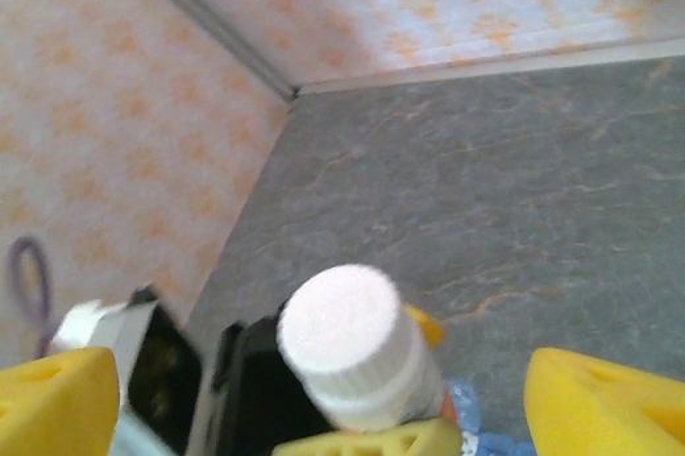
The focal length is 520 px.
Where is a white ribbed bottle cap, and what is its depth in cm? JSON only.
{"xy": [347, 324], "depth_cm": 16.1}
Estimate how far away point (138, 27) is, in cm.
77.5
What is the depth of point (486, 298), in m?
0.484
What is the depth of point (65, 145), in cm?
71.6
